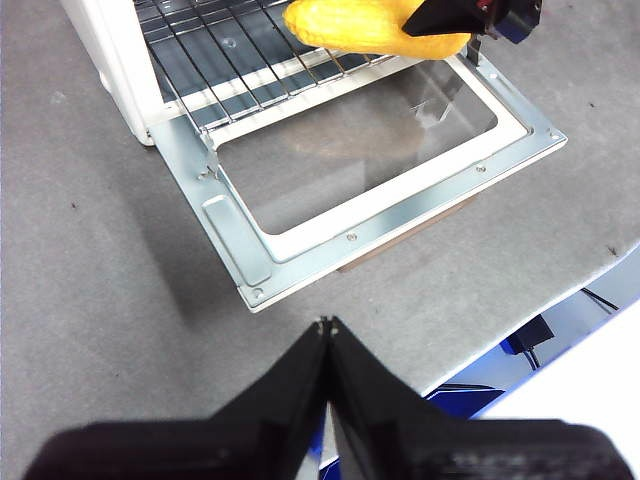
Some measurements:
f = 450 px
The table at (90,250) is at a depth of 33 centimeters.
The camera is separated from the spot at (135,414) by 29 centimeters.
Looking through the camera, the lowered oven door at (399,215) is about 32 centimeters away.
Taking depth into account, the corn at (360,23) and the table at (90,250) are 25 centimeters apart.
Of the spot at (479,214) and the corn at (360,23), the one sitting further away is the spot at (479,214).
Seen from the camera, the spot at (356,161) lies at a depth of 39 centimeters.
